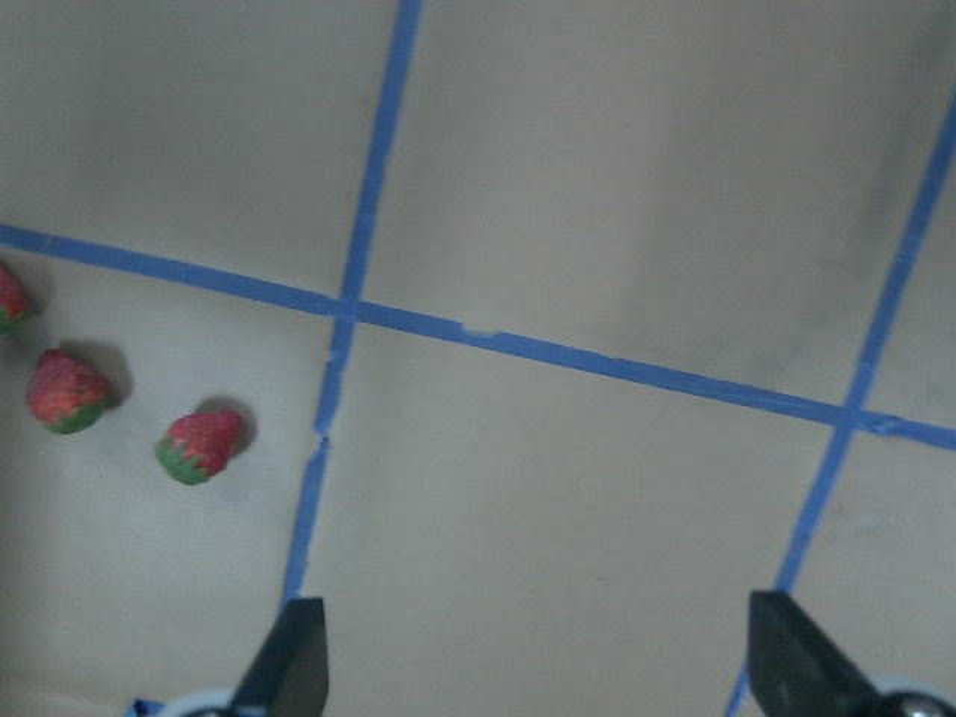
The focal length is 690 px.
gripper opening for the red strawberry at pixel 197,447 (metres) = 0.04
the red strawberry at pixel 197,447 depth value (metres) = 0.31
